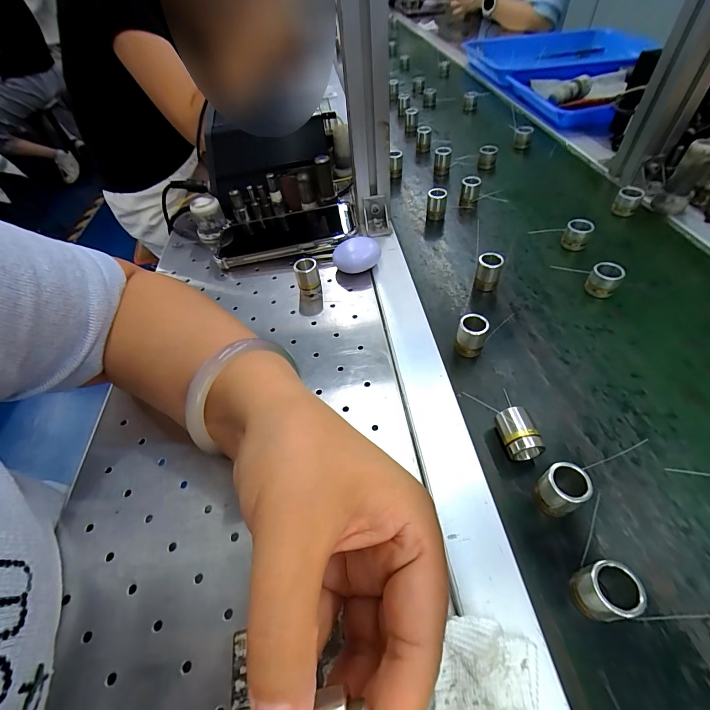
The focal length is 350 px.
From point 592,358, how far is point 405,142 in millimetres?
486

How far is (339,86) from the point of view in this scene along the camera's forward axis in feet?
1.979

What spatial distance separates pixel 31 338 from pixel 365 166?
0.329m

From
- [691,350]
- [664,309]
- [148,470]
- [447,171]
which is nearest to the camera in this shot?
[148,470]

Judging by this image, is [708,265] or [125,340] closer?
[125,340]

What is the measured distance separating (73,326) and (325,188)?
12.13 inches

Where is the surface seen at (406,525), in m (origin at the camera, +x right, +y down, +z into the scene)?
(0.018, 0.061, 0.126)

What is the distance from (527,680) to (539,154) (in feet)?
1.990

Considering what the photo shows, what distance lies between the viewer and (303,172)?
0.426 metres

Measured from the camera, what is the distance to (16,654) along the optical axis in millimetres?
129

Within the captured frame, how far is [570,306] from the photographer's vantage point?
33.4cm

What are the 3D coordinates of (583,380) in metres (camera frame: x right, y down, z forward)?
(0.181, 0.020, 0.281)

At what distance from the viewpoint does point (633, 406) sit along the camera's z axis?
0.262 metres

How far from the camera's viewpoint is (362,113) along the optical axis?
34.6cm

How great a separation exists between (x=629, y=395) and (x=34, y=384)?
1.324 ft

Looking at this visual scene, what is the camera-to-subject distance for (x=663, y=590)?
0.192 m

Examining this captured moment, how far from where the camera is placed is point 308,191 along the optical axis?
0.427 meters

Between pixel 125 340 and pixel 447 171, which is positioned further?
pixel 447 171

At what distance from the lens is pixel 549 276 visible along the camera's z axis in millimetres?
361

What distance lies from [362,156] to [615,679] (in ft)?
1.415

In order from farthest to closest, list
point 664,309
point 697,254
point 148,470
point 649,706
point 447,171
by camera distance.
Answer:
point 447,171 > point 697,254 > point 664,309 > point 148,470 > point 649,706

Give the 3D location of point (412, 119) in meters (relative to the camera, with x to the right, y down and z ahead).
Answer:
(0.097, -0.393, 0.591)

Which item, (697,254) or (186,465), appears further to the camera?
(697,254)
